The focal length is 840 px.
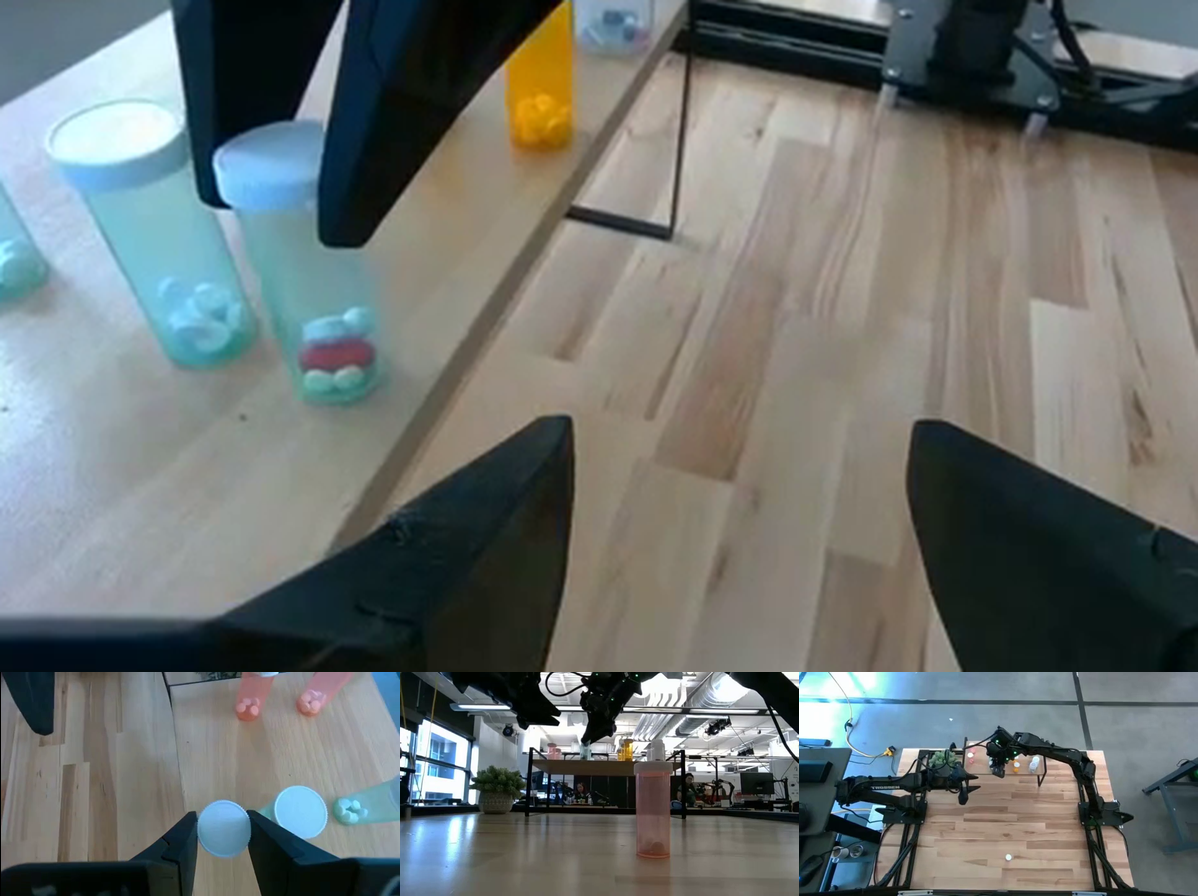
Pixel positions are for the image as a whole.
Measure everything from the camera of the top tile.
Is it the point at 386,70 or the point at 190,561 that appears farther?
the point at 190,561

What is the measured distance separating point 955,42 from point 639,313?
13.08 inches

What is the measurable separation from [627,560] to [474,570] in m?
0.284

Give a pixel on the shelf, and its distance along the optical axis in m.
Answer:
(4, 438), 0.204 m

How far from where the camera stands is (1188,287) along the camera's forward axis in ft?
1.486

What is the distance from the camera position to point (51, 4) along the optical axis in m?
2.537

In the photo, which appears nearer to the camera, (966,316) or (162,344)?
(162,344)

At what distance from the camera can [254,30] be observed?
17.3cm

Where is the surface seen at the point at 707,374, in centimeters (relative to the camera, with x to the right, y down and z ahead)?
(5.5, 1.8, 41.2)

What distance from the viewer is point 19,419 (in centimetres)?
20.7

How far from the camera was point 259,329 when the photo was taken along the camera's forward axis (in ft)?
0.748

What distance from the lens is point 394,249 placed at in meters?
0.251

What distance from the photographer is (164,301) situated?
0.205m

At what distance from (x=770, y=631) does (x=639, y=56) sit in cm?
23.4

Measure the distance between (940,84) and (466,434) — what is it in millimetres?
421

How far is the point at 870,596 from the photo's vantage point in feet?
1.074

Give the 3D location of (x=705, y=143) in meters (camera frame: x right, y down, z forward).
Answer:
(0.072, -0.130, 0.556)

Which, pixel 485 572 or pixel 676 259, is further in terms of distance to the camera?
pixel 676 259
